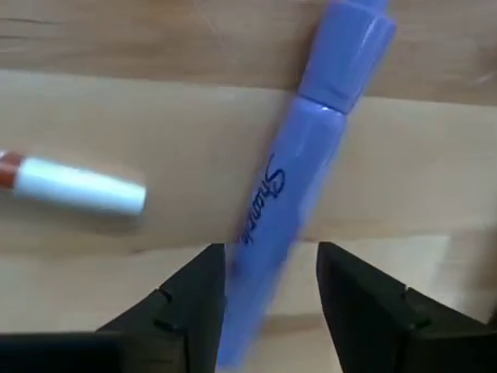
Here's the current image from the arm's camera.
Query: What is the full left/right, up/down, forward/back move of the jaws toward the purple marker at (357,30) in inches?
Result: right by 0.7 inches, up by 2.5 inches, forward by 0.1 inches
